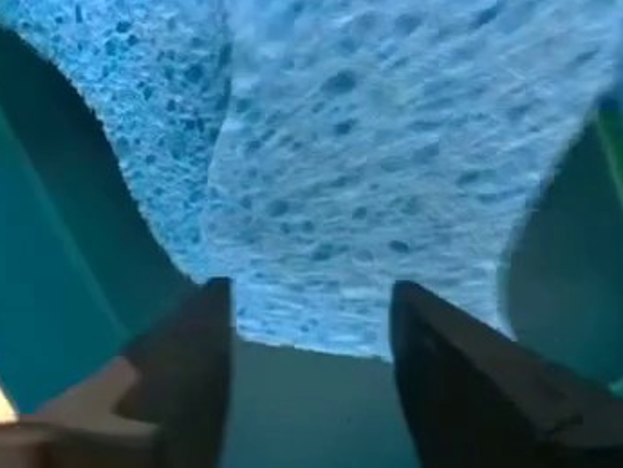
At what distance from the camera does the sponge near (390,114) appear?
Approx. 111 millimetres
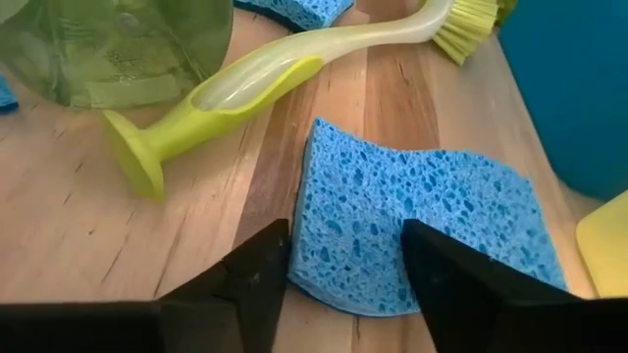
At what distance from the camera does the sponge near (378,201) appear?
Approx. 106 millimetres
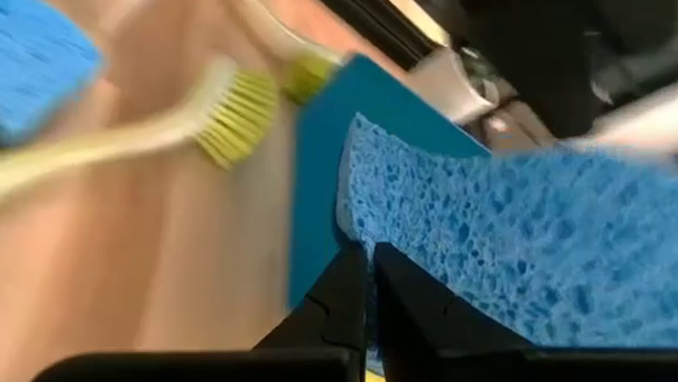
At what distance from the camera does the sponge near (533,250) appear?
Approx. 138 millimetres
